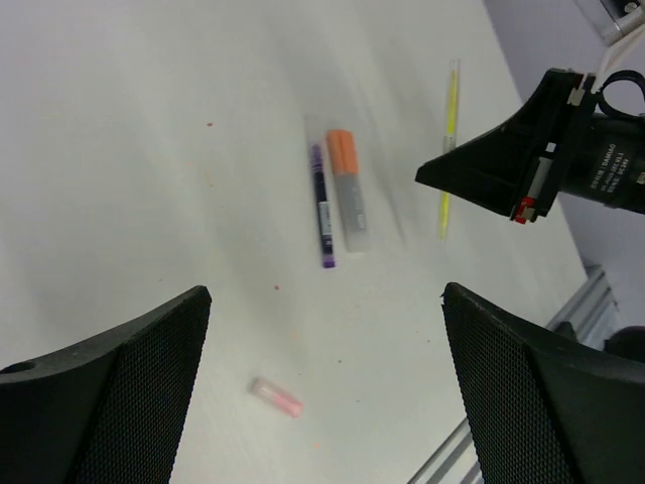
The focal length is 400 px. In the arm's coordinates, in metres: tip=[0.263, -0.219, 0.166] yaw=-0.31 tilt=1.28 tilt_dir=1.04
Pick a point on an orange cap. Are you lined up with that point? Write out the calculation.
Orange cap: at (339, 138)
Where the gripper would land, going straight down: (193, 331)
Gap right in the picture ≈ 0.110 m
Gap up in the picture ≈ 0.181 m
Picture right, in the arm's axes = (cos(yaw), sin(yaw)) = (cos(-0.31), sin(-0.31)) = (0.952, -0.305)
Picture up, in the arm's axes = (-sin(yaw), cos(yaw)) = (0.305, 0.952)
Move = gap right · picture right + gap up · picture up = 0.110 · (0.952, -0.305) + 0.181 · (0.305, 0.952) = (0.160, 0.139) m
Target = tip + move = (0.263, -0.219) + (0.160, 0.139) = (0.423, -0.080) m
Length of the move = √(0.160² + 0.139²) = 0.212 m
Lined up (within 0.02 m)? 0.212 ≥ 0.02, so no
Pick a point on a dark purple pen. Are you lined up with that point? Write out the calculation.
Dark purple pen: at (314, 133)
Where the gripper would land, going straight down: (193, 331)
Gap right in the picture ≈ 0.090 m
Gap up in the picture ≈ 0.185 m
Picture right, in the arm's axes = (cos(yaw), sin(yaw)) = (cos(-0.31), sin(-0.31)) = (0.952, -0.305)
Picture up, in the arm's axes = (-sin(yaw), cos(yaw)) = (0.305, 0.952)
Move = gap right · picture right + gap up · picture up = 0.090 · (0.952, -0.305) + 0.185 · (0.305, 0.952) = (0.142, 0.149) m
Target = tip + move = (0.263, -0.219) + (0.142, 0.149) = (0.405, -0.070) m
Length of the move = √(0.142² + 0.149²) = 0.206 m
Lined up (within 0.02 m)? 0.206 ≥ 0.02, so no
